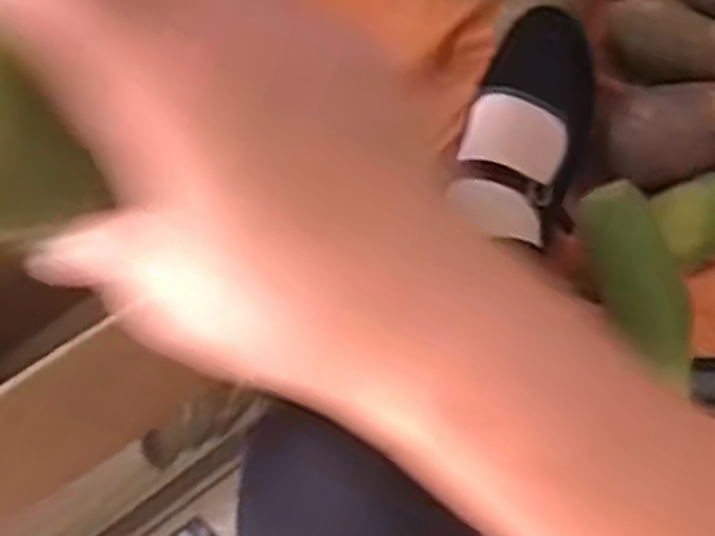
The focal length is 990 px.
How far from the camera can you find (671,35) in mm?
741

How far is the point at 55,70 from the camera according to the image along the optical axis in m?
0.226

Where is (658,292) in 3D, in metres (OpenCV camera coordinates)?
(0.206, 0.017, 0.653)

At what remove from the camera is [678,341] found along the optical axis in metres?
0.661

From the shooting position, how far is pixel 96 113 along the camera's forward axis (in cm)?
22.2

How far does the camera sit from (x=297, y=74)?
0.726 ft

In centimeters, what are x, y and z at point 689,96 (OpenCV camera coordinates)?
(25.0, -13.0, 71.4)

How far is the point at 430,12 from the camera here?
2.696 feet

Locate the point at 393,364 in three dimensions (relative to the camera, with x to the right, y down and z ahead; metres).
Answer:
(0.008, 0.019, 0.204)

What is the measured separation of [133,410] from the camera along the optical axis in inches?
18.41

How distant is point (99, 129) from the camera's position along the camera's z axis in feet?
0.731

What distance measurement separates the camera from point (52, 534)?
0.592m
